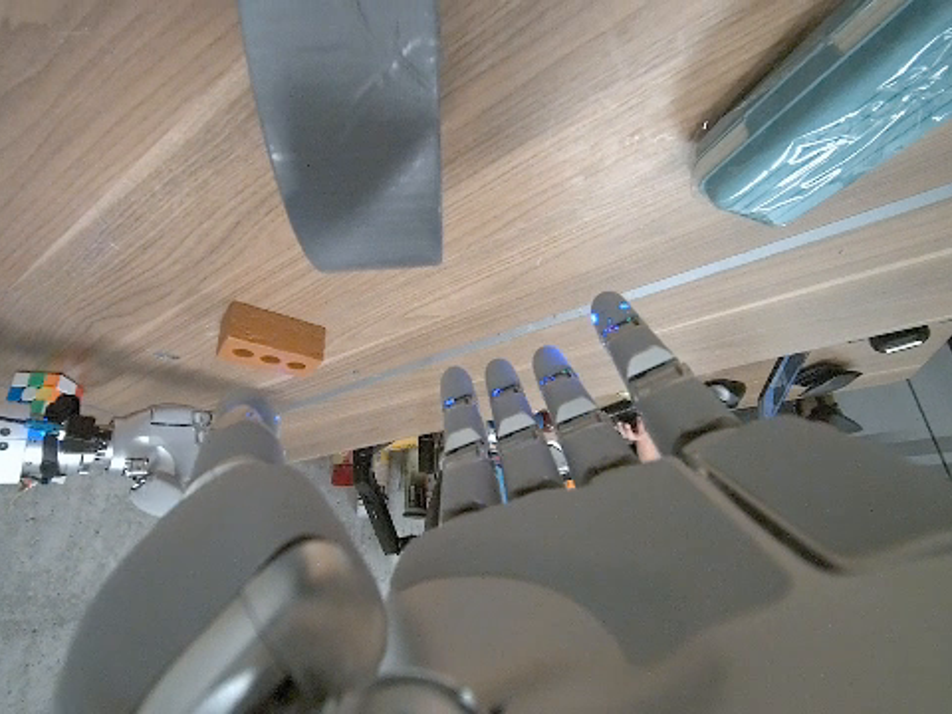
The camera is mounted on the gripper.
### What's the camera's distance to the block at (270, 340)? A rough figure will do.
Its depth is about 45 cm.

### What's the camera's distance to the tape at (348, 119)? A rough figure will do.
Its depth is about 12 cm.

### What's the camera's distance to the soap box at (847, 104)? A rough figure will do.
Its depth is about 21 cm.

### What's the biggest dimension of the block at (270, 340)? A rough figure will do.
I'd say 10 cm.

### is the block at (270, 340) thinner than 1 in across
Nope

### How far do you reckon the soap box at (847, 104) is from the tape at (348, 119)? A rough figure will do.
About 25 cm, straight-line.

